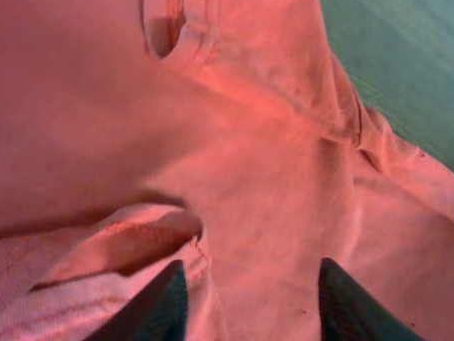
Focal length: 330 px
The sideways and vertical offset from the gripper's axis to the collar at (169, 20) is 1.5 inches left and 2.5 inches up.
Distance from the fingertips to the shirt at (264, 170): 2.9 inches.
